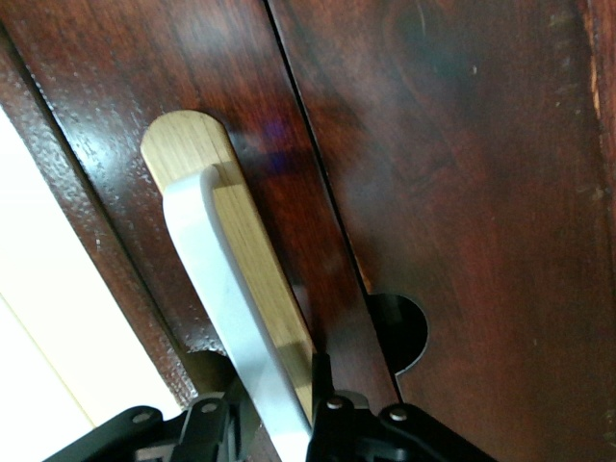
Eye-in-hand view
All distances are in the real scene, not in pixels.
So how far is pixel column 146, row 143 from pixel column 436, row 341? 5.4 inches
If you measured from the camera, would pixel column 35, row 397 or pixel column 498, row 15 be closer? Pixel column 498, row 15
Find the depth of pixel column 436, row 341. 6.3 inches
